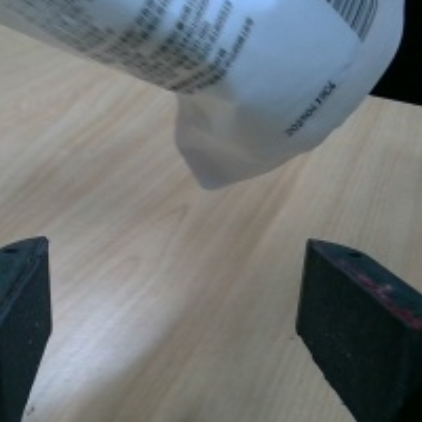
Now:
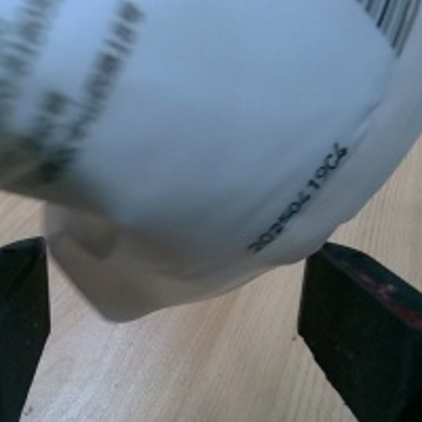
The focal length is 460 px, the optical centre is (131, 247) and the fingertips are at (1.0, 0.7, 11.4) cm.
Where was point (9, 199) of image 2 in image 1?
[75, 143]
